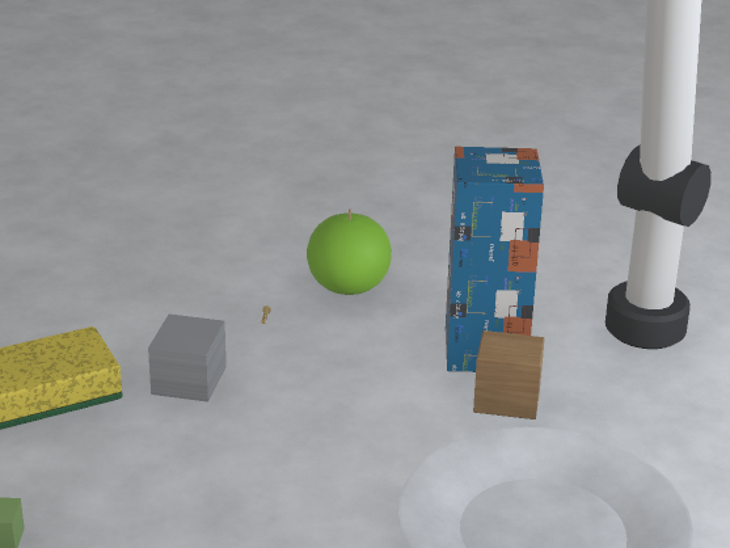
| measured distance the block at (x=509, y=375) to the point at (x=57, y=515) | 38 cm. |
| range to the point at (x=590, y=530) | 110 cm. |
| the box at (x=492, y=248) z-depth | 122 cm. |
